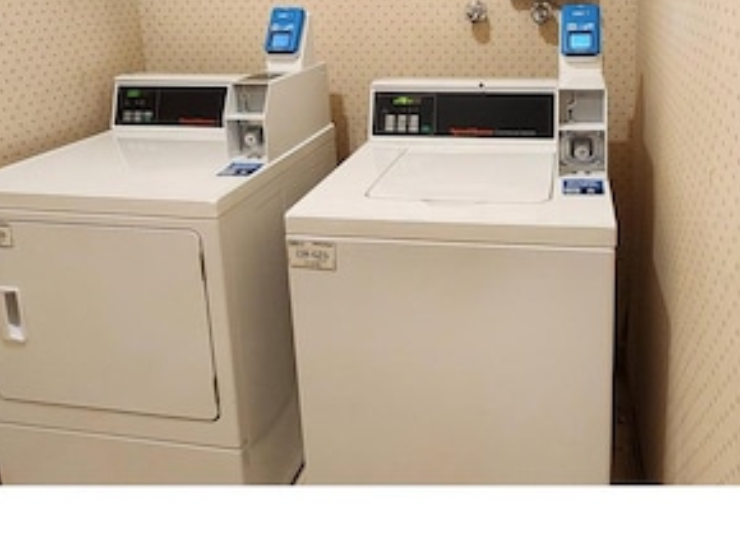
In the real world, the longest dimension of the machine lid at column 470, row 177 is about forty-one centimetres.
